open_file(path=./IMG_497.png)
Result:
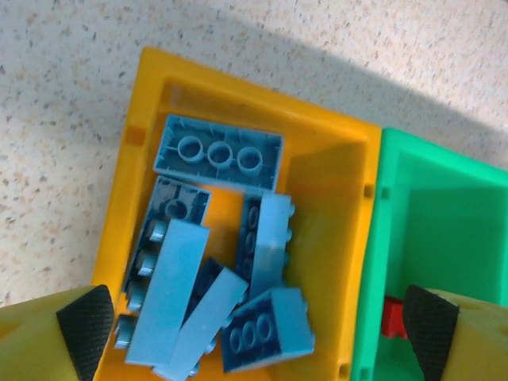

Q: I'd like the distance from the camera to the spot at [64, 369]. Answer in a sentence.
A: Seen from the camera, the spot at [64, 369] lies at a depth of 7.2 centimetres.
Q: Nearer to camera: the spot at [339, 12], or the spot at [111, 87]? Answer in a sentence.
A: Between the spot at [339, 12] and the spot at [111, 87], the one more in the foreground is the spot at [111, 87].
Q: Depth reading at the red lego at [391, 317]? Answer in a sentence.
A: The distance from the camera to the red lego at [391, 317] is 21.8 centimetres.
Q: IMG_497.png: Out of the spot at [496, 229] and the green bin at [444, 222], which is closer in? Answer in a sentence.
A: Of the spot at [496, 229] and the green bin at [444, 222], the lower depth value goes to the spot at [496, 229].
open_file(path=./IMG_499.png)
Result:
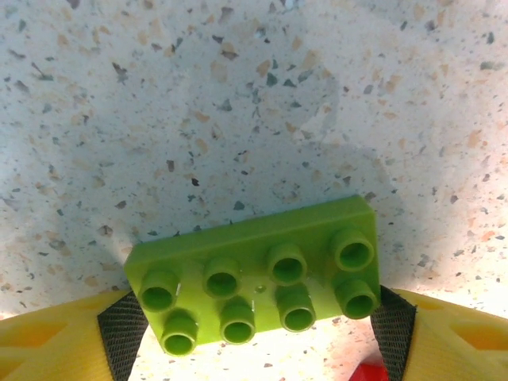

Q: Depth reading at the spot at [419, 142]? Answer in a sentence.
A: The range from the camera to the spot at [419, 142] is 7.7 centimetres.
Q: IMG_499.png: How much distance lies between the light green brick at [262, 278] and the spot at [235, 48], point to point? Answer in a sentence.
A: The light green brick at [262, 278] and the spot at [235, 48] sit about 5.6 centimetres from each other.
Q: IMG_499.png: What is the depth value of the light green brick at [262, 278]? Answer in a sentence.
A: The light green brick at [262, 278] sits 8.1 centimetres from the camera.
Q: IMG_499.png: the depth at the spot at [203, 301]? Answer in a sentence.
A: The z-distance from the camera to the spot at [203, 301] is 8.2 centimetres.
